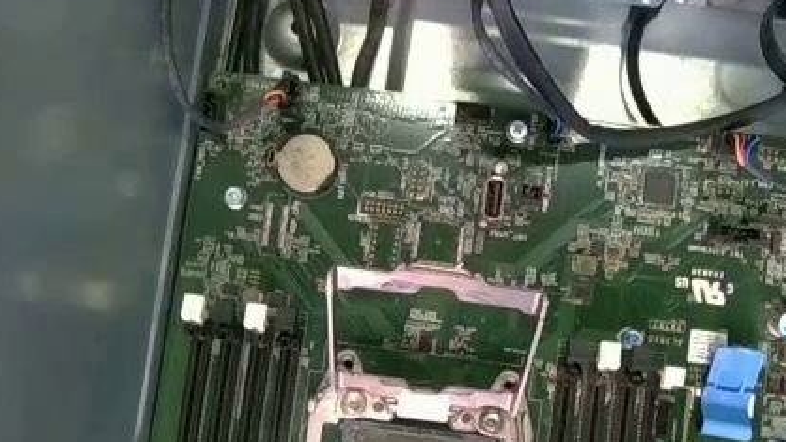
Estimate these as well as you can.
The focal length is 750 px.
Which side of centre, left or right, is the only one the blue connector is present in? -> right
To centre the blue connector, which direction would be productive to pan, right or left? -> right
